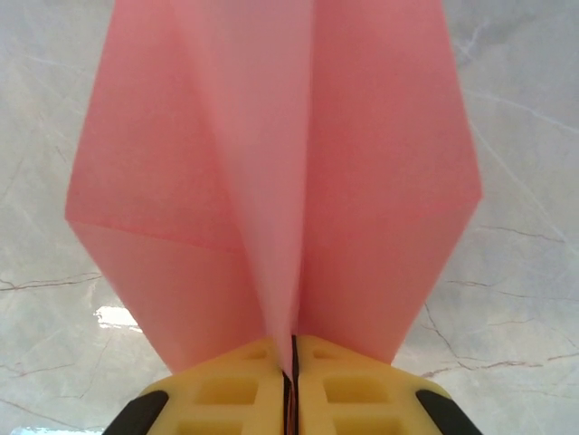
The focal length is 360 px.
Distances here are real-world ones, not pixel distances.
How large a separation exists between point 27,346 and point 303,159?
102mm

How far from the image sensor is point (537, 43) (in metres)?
0.086

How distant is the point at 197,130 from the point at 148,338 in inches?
2.47

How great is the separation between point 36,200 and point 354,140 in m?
0.088

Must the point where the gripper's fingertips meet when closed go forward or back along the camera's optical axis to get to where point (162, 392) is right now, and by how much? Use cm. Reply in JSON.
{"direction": "back", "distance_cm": 3.0}

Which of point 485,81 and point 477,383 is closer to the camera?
point 485,81

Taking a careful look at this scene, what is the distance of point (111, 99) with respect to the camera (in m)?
0.090

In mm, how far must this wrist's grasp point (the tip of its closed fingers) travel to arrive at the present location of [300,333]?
7

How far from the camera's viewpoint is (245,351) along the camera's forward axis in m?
0.079

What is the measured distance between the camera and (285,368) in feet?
0.239

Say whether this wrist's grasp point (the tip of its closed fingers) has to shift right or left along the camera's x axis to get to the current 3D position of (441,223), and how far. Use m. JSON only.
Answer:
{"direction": "right", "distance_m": 0.040}

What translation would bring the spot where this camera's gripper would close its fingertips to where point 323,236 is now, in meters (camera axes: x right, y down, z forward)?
(0.009, -0.030, 0.004)

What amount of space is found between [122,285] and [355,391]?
6.9 cm

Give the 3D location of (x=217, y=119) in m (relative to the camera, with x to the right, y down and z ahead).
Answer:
(-0.018, -0.026, 0.094)

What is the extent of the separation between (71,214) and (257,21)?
71 millimetres

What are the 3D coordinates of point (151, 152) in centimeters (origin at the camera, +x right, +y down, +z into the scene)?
(-3.5, -1.7, 9.2)

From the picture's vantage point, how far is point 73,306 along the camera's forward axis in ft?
0.345

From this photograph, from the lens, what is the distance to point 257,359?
0.249ft

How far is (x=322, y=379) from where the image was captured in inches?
2.67

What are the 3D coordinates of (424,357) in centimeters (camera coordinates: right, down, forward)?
(4.2, 4.2, 10.7)

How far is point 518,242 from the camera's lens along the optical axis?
0.322 ft

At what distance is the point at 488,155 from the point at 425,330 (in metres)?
0.052

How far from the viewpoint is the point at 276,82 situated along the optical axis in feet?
0.293
